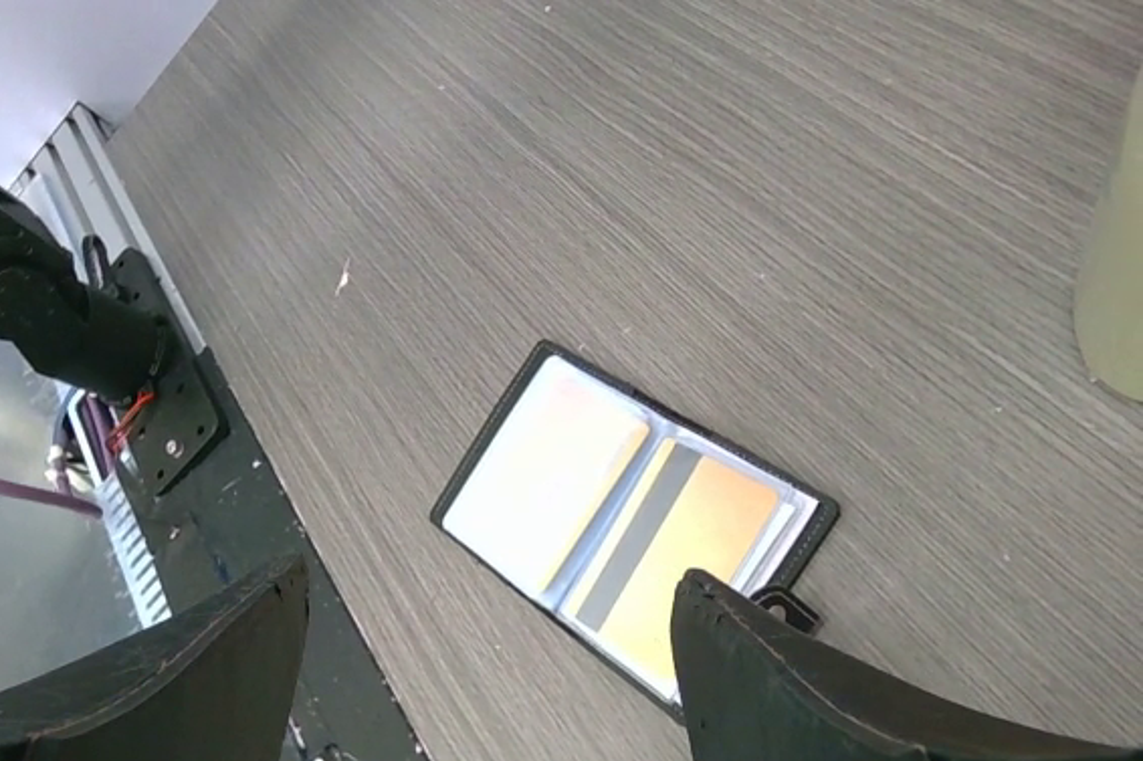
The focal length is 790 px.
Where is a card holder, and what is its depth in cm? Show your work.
Location: (588, 493)
Edges: (556, 621), (691, 425)
Size in pixels = √((691 - 556)² + (621 - 425)²) = 238 px
Real size ≈ 10.0 cm
Depth = focal length · real size / size in pixels = 790 · 10.0 / 238 = 33.2 cm
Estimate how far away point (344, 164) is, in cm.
48.5
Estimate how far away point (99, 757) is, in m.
0.07
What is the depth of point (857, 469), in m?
0.30
